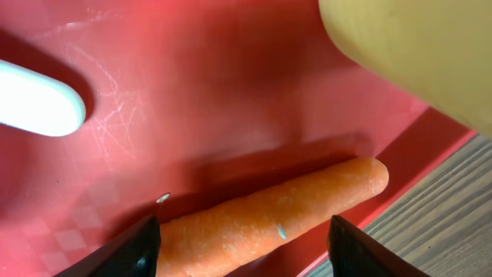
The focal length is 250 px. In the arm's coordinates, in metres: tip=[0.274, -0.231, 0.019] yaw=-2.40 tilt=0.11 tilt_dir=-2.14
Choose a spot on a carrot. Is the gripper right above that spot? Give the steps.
Carrot: at (268, 219)
Spot straight below the gripper: (242, 217)
Gap right in the picture ≈ 0.011 m
Gap up in the picture ≈ -0.002 m
Picture right, in the arm's axes = (cos(yaw), sin(yaw)) = (cos(-2.40), sin(-2.40)) = (-0.737, -0.675)
Picture up, in the arm's axes = (-sin(yaw), cos(yaw)) = (0.675, -0.737)
Move = gap right · picture right + gap up · picture up = 0.011 · (-0.737, -0.675) + (-0.002) · (0.675, -0.737) = (-0.009, -0.006) m
Goal = tip + move = (0.274, -0.231) + (-0.009, -0.006) = (0.265, -0.237) m
Length of the move = √((-0.009)² + (-0.006)²) = 0.011 m
Lined up (within 0.02 m)? 0.011 < 0.02, so yes
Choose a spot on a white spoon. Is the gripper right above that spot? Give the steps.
White spoon: at (38, 100)
Spot straight below the gripper: (242, 217)
Gap right in the picture ≈ -0.067 m
Gap up in the picture ≈ 0.047 m
Picture right, in the arm's axes = (cos(yaw), sin(yaw)) = (cos(-2.40), sin(-2.40)) = (-0.737, -0.675)
Picture up, in the arm's axes = (-sin(yaw), cos(yaw)) = (0.675, -0.737)
Move = gap right · picture right + gap up · picture up = -0.067 · (-0.737, -0.675) + 0.047 · (0.675, -0.737) = (0.081, 0.011) m
Goal = tip + move = (0.274, -0.231) + (0.081, 0.011) = (0.355, -0.220) m
Length of the move = √(0.081² + 0.011²) = 0.082 m
Lined up (within 0.02 m)? 0.082 ≥ 0.02, so no
